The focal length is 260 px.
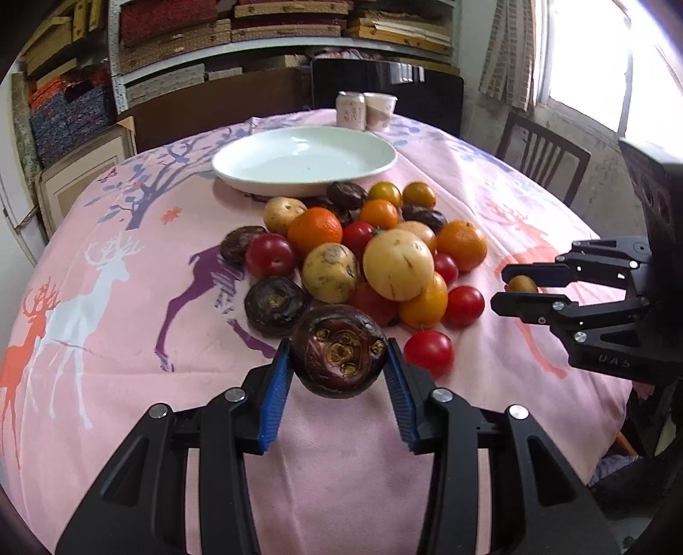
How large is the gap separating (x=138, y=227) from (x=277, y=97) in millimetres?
1080

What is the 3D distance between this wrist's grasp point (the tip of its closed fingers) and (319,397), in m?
0.04

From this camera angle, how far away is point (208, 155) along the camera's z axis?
0.42m

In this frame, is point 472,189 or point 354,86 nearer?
point 472,189

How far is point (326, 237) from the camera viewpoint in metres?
0.20

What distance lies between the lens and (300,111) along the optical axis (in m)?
1.08

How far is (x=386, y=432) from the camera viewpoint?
0.13 metres

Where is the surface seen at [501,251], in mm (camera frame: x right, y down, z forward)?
(168, -30, 230)

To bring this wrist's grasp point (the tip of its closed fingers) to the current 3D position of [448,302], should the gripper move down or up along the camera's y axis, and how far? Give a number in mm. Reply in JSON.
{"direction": "up", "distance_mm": 20}

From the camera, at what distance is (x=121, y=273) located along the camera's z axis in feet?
0.66

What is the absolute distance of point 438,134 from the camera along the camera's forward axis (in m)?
0.49

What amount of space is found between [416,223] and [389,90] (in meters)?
1.28

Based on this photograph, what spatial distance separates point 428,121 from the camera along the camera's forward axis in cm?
125.9

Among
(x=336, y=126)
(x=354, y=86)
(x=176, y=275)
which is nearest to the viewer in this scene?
(x=176, y=275)

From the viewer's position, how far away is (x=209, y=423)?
0.06 meters

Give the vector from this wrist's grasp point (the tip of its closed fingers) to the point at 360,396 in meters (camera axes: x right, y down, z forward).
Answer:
(0.014, 0.032, 0.011)

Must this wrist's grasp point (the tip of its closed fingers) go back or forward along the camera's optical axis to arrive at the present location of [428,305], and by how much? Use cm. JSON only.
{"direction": "forward", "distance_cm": 2.7}

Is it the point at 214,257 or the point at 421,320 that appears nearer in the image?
the point at 421,320

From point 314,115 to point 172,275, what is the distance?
59.9cm

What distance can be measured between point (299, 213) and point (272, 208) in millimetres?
25

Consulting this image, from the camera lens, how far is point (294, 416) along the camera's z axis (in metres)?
0.13

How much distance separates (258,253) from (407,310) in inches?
4.31

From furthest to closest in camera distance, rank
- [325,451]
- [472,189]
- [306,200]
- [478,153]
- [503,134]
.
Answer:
1. [503,134]
2. [478,153]
3. [472,189]
4. [306,200]
5. [325,451]

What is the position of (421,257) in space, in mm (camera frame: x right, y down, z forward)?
(46, -13, 140)

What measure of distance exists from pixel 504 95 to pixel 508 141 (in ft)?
2.07

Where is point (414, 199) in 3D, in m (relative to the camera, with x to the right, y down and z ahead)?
(0.081, -0.087, 0.260)

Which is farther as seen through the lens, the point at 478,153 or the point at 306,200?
the point at 478,153
